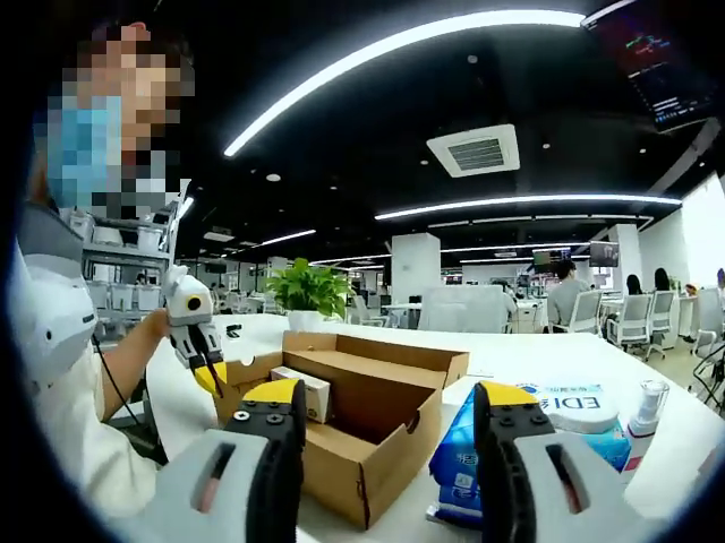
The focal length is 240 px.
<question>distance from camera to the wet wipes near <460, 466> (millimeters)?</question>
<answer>113 millimeters.</answer>
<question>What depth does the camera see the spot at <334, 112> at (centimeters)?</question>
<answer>Approximately 199.3 centimeters.</answer>
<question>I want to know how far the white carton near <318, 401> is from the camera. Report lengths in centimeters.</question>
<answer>Somewhere near 30.2 centimeters.</answer>
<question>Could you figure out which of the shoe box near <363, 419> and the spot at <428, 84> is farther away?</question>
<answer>The spot at <428, 84>.</answer>
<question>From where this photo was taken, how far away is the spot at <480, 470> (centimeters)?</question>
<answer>The depth is 6.1 centimeters.</answer>
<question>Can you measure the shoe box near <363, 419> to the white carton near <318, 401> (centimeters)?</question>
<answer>Roughly 6.8 centimeters in a straight line.</answer>
